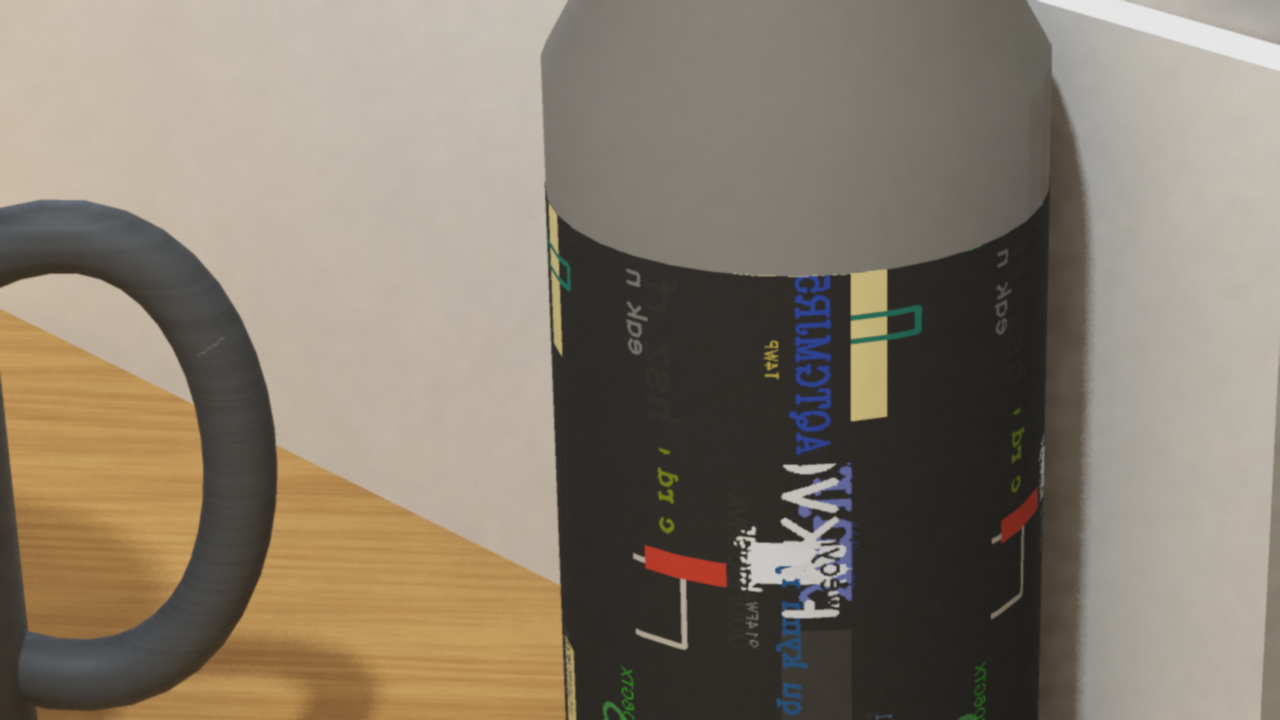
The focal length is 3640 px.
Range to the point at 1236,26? 80.5 cm
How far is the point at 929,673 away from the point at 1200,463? 4.5 cm
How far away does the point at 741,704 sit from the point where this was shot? 45.4 cm
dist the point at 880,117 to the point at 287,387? 21.8 cm
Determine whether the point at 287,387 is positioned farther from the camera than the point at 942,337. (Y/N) Y
